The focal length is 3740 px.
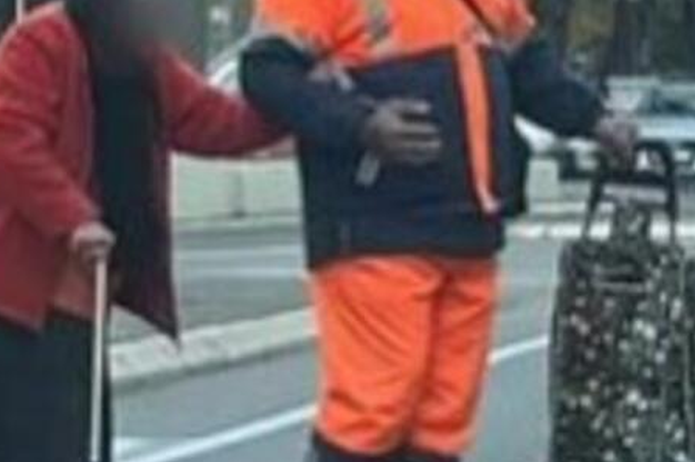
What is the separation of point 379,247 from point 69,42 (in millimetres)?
946

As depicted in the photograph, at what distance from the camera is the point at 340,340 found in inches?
344

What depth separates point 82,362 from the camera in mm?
8999

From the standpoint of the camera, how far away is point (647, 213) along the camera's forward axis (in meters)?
9.19

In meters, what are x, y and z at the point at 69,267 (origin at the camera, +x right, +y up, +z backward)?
(-0.67, -0.09, -8.97)

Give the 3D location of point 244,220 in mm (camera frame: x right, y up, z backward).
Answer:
(-960, 94, -34801)

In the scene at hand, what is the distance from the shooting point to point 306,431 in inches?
548

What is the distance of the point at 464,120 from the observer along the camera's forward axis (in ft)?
28.7

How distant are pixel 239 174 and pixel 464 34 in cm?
2639

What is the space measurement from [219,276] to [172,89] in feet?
44.0

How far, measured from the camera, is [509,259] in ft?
85.0

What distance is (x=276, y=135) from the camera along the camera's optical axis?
8968mm

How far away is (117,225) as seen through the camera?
9.20 metres

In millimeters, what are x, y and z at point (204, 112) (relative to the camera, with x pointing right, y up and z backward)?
(-354, 293, -9219)

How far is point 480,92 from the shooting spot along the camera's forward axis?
8758 mm

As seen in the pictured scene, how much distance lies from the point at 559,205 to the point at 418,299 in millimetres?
27803

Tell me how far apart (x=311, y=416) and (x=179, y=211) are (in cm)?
1996

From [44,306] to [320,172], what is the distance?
0.75 meters
